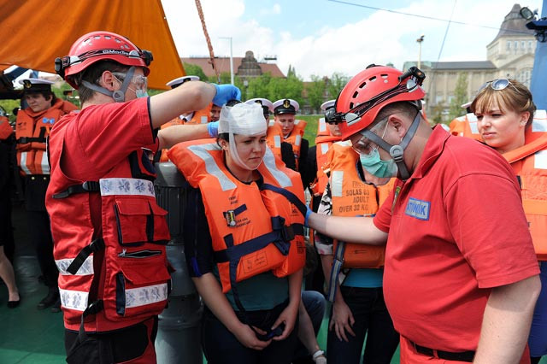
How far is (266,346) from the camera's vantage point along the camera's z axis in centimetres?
215

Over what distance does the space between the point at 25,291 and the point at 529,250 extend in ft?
17.7

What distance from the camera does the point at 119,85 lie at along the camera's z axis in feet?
6.40

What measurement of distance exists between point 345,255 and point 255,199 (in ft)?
2.24

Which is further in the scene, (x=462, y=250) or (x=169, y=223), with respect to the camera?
(x=169, y=223)

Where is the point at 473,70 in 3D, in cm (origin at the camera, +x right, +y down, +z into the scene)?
(4078, -2270, 7706)

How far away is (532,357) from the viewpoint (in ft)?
7.91

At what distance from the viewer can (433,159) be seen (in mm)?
1383

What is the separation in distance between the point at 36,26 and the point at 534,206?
393 centimetres

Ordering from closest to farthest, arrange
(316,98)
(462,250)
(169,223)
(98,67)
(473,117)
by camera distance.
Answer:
(462,250) < (98,67) < (169,223) < (473,117) < (316,98)

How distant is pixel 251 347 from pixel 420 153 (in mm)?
1370

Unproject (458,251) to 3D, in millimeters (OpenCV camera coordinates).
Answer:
(646, 243, 1321)

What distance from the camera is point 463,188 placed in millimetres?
1211

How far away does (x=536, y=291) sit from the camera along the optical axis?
1.18 m

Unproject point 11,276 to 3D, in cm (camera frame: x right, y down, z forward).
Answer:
(-302, 109, 437)

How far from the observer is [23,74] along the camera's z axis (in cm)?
806

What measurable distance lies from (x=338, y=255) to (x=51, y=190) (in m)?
1.64

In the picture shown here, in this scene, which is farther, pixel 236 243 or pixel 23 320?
pixel 23 320

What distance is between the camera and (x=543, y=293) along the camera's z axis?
236cm

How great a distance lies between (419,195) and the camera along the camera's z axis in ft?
4.64

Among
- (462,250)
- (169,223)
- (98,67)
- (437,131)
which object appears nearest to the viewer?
(462,250)

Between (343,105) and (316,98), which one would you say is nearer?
(343,105)

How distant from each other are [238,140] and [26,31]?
89.7 inches
